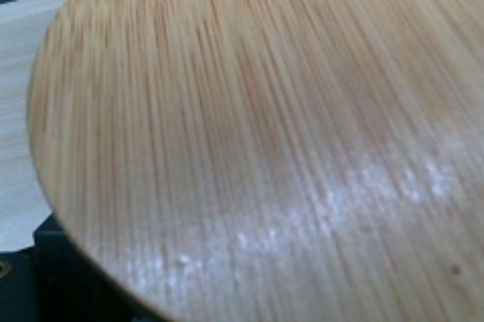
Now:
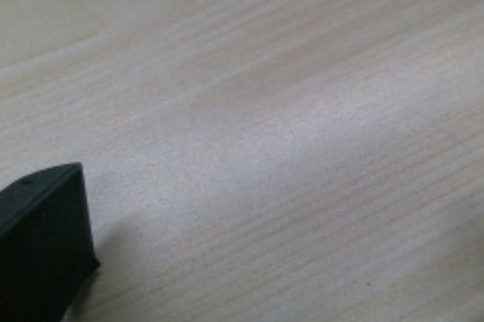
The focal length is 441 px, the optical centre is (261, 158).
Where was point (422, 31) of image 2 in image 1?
out of view
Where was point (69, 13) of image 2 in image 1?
out of view
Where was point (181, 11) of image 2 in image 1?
out of view
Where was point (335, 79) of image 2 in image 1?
out of view
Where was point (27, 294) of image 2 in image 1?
on the gripper
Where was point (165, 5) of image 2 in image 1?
out of view
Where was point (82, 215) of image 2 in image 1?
on the gripper
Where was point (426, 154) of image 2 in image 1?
out of view
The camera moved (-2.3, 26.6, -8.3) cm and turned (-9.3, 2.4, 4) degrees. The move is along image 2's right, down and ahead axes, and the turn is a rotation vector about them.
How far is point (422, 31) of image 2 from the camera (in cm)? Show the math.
Match in image 1: out of view, so can't triangulate
Estimated depth ≈ 12.8 cm
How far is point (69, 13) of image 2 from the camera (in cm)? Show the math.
Match in image 1: out of view, so can't triangulate
Estimated depth ≈ 13.1 cm
